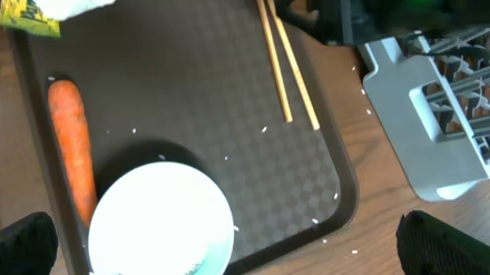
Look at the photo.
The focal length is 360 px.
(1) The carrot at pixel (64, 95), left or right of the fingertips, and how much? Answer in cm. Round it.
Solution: With respect to the gripper tips, the lateral displacement of the carrot at pixel (64, 95) is 15 centimeters left.
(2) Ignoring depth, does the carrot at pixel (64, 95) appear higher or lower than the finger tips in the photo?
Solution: The carrot at pixel (64, 95) is higher in the photo.
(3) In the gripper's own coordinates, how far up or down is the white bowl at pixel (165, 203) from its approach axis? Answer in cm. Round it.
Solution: The up/down move of the end effector in its own frame that lines it up with the white bowl at pixel (165, 203) is 16 centimeters down.
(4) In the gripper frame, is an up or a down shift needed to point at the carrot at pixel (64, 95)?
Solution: For pointing at the carrot at pixel (64, 95), the required vertical shift in the gripper's own frame is down.
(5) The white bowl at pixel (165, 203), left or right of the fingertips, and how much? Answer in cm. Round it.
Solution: With respect to the gripper tips, the lateral displacement of the white bowl at pixel (165, 203) is 6 centimeters left.
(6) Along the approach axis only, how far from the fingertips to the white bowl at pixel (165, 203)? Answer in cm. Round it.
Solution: In the pointing direction, the distance still to close between the jaws and the white bowl at pixel (165, 203) is 19 centimeters.
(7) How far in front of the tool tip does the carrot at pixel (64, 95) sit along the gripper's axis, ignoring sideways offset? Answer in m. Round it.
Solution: Measured along the approach axis, the fingertips are short of the carrot at pixel (64, 95) by 0.22 meters.
